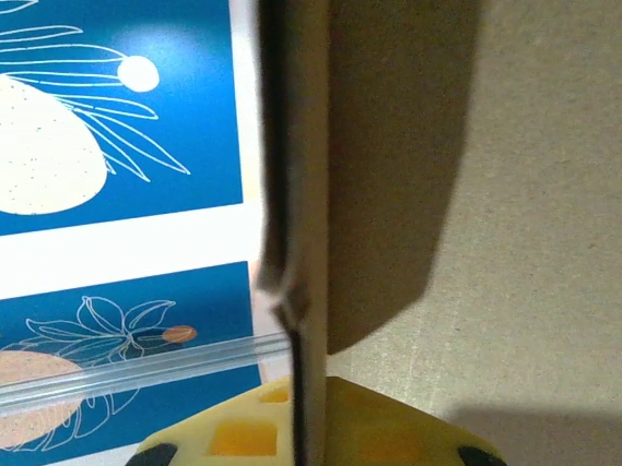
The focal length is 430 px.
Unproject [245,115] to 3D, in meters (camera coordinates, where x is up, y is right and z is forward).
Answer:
(0.126, -0.070, 0.461)

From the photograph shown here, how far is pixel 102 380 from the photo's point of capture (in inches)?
30.87

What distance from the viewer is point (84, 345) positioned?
0.723m

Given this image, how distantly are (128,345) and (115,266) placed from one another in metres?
0.233

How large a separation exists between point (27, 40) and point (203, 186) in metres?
0.221

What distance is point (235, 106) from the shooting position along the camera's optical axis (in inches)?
17.74

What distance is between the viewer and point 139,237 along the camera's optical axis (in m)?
0.562

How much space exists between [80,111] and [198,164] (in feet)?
0.425

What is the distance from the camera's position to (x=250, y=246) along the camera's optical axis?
2.078 feet

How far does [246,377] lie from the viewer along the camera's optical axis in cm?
82.6

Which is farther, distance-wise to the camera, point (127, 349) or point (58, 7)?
point (127, 349)

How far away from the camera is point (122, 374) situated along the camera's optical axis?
793 mm

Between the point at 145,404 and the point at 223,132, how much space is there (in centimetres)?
56.3

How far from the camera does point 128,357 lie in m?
0.788

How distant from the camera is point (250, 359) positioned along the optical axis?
2.764ft

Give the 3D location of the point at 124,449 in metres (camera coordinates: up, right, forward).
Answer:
(-0.374, -0.323, 0.726)

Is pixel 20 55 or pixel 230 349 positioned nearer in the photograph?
pixel 20 55

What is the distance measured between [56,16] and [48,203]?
216 millimetres

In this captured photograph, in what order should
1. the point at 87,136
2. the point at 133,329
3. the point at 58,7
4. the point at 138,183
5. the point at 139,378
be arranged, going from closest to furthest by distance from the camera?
1. the point at 58,7
2. the point at 87,136
3. the point at 138,183
4. the point at 133,329
5. the point at 139,378

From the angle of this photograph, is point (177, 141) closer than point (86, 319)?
Yes

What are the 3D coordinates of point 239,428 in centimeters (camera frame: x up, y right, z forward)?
(-3.2, -1.2, 7.0)

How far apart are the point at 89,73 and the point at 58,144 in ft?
0.294

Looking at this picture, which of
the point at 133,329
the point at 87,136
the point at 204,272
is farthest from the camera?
the point at 133,329
